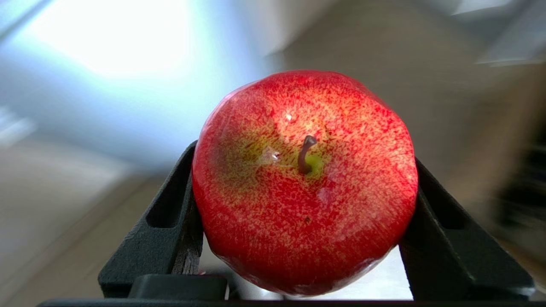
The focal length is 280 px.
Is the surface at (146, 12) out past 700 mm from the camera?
no

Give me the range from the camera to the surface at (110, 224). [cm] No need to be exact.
115 cm

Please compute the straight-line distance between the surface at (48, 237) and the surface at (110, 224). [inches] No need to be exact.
8 in

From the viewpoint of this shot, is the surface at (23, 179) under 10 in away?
no

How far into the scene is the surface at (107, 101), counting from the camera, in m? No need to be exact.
0.66 m

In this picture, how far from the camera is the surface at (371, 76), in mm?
1122 mm

